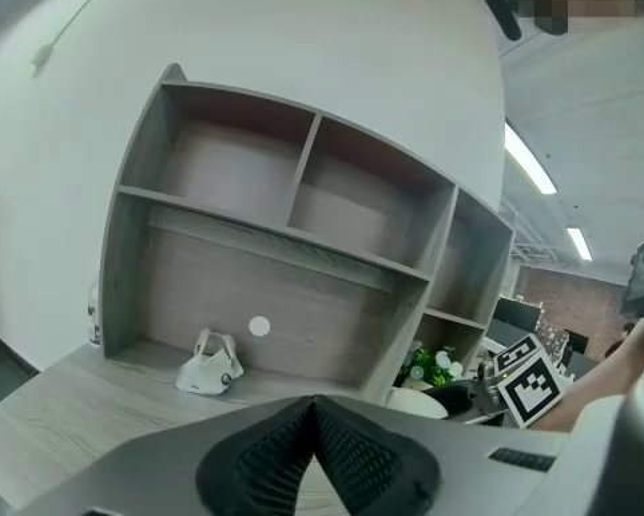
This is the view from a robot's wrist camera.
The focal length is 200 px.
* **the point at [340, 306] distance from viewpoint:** 49 centimetres
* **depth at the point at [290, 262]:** 46 centimetres
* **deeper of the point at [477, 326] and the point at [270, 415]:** the point at [477, 326]
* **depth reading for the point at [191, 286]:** 42 centimetres
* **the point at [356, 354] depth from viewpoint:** 51 centimetres
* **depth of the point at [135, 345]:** 35 centimetres
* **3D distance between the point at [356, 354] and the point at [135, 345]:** 58 centimetres
